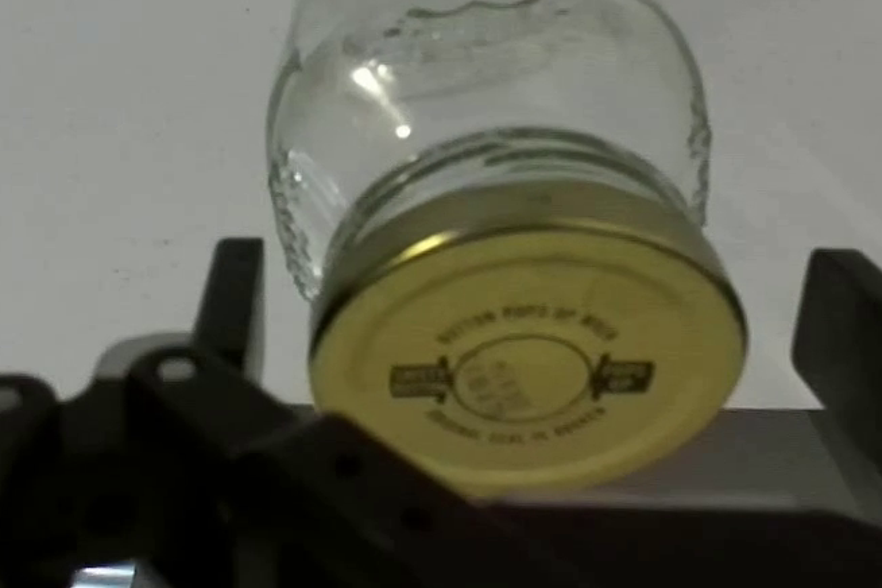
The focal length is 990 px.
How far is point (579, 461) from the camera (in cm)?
17.5
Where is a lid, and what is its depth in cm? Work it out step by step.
Location: (527, 352)
Edge pixels: (311, 354), (741, 319)
Size in the image = sqrt((741 - 311)^2 + (354 - 319)^2) = 431 px
Physical size: about 7.2 cm
Depth = focal length * physical size / size in the image = 990 * 7.2 / 431 = 16.5 cm
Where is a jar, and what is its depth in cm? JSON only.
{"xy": [492, 132], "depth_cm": 18.1}
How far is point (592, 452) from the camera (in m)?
0.175
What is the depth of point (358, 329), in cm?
16.8
